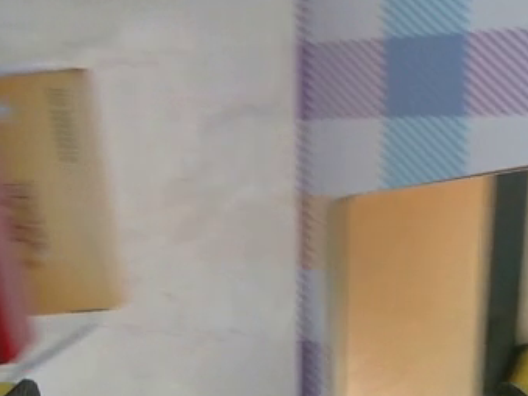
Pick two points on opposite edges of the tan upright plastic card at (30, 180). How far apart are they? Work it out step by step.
Physical size ≈ 8.3 cm
Edge pixels: (14, 76), (51, 311)
Apparent size = √((51 − 14)² + (311 − 76)²) = 238 px
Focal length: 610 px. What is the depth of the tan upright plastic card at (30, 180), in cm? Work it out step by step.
Distance = focal length × physical size / apparent size = 610 × 8.3 / 238 = 21.3 cm
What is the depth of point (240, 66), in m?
0.51
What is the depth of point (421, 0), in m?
0.66
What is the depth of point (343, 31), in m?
0.69
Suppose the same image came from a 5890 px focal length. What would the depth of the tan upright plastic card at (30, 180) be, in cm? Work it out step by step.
Distance = focal length × physical size / apparent size = 5890 × 8.3 / 238 = 205.4 cm
